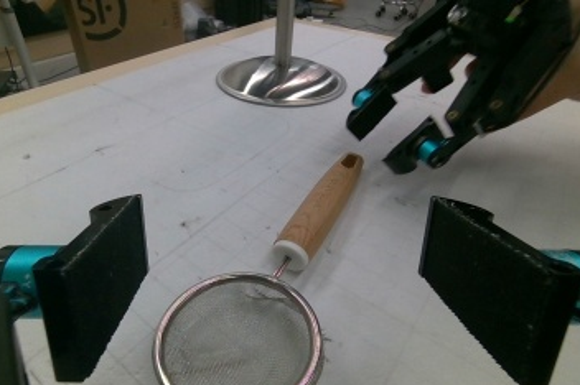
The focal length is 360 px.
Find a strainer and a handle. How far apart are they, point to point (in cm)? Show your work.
Strainer: at (238, 341), depth ≈ 16.4 cm
Handle: at (308, 226), depth ≈ 19.6 cm
Gap in the image plane ≈ 6.3 cm
Depth gap = 19.6 - 16.4 = 3.2 cm
Straight-line distance = sqrt(gap in the image plane^2 + depth gap^2) = sqrt(6.3^2 + 3.2^2) = 7.1 cm
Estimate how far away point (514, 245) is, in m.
0.07
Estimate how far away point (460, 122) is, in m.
0.21
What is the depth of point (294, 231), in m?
0.19
